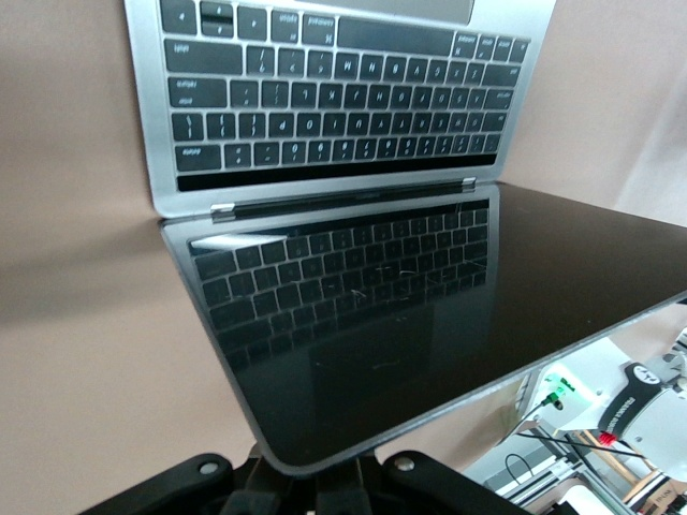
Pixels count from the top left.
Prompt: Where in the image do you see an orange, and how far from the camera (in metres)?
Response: The camera can't see the orange from here.

Prompt: I want to know how far the hinge at column 345, row 197 is from the camera.
Response: 0.319 m

